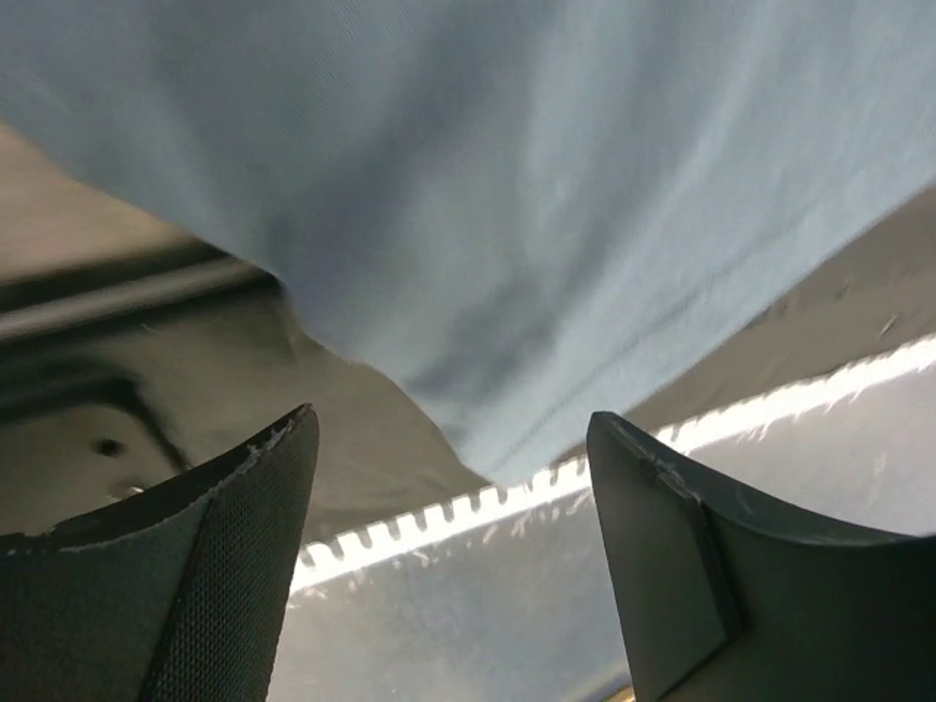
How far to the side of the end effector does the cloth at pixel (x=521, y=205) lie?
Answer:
Right by 0.7 in.
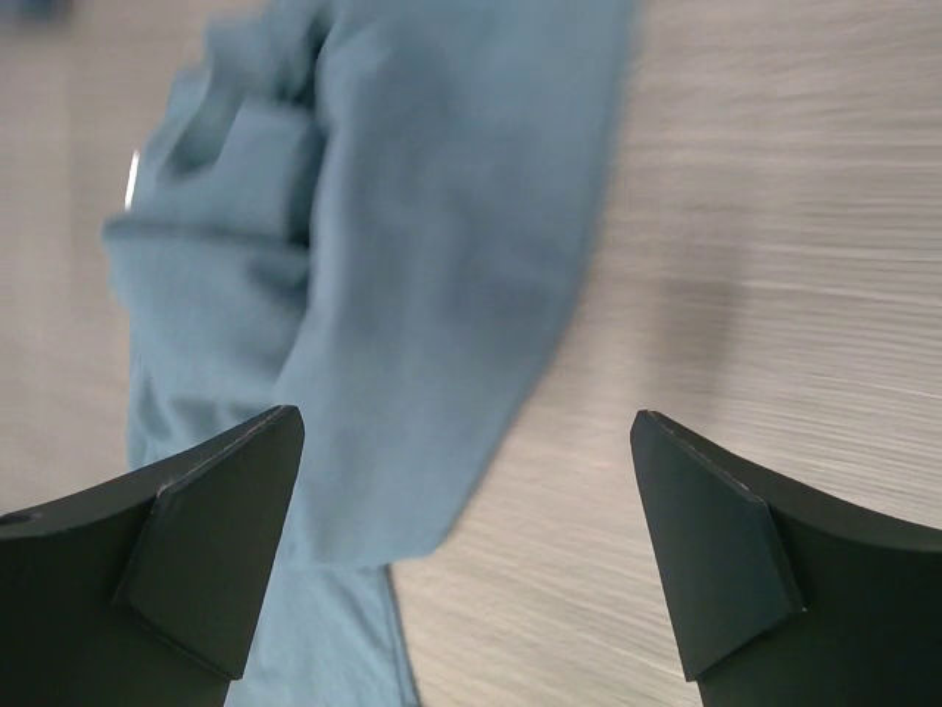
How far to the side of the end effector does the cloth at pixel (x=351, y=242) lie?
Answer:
Left by 1.7 in.
